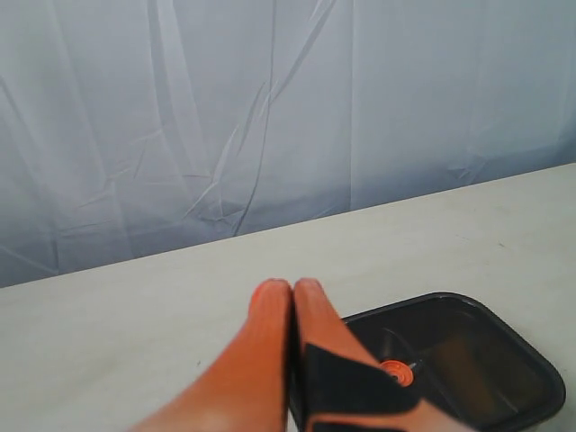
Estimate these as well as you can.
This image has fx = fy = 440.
[request] Taking 0.31m as the threshold, is pixel (443,209) beyond it from the camera? Return a boolean.
[reply] True
[request] Find the depth of pixel (334,301).
[reply] 0.567m.
[request] What's the straight distance from pixel (341,119) over to pixel (443,209)?
[reply] 0.237m.
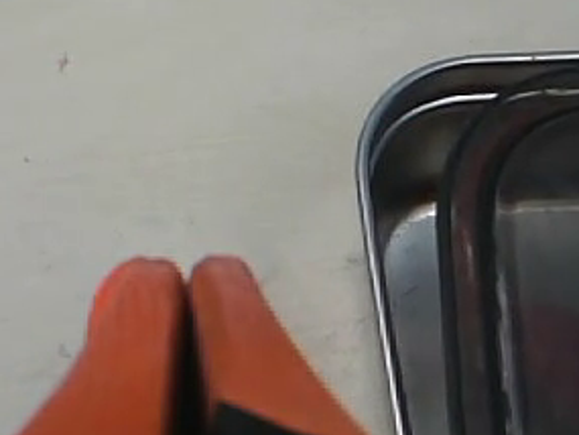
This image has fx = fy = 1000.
[request] Taking 0.2m as the threshold, is pixel (332,299) beyond it from the camera? Return a boolean.
[reply] True
[request] Find the depth of pixel (106,13).
[reply] 0.344m.
[request] What's the straight distance from pixel (352,328) over to pixel (569,19)?
[reply] 0.143m.
